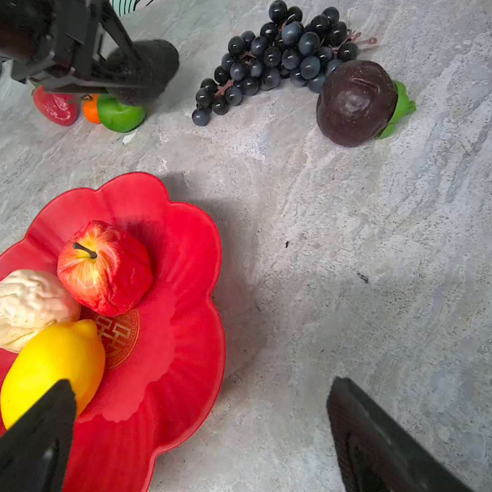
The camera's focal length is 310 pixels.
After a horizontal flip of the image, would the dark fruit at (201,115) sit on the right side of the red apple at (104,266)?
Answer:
no
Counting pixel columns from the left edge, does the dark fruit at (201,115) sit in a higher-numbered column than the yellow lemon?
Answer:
yes
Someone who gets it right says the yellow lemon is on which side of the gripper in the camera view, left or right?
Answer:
left
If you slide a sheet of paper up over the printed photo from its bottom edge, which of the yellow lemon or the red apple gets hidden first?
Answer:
the yellow lemon
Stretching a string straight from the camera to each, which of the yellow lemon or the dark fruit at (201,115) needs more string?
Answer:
the dark fruit
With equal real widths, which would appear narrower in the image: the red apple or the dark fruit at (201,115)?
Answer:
the dark fruit
